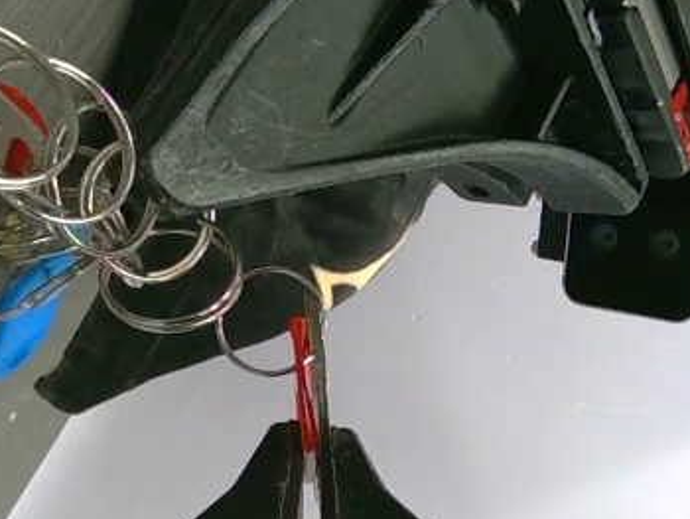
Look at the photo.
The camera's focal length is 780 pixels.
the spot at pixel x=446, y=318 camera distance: 74.7 cm.
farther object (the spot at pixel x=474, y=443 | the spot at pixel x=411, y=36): The spot at pixel x=474, y=443.
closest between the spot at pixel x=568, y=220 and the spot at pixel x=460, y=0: The spot at pixel x=460, y=0.
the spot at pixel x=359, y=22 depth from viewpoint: 13.7 cm.
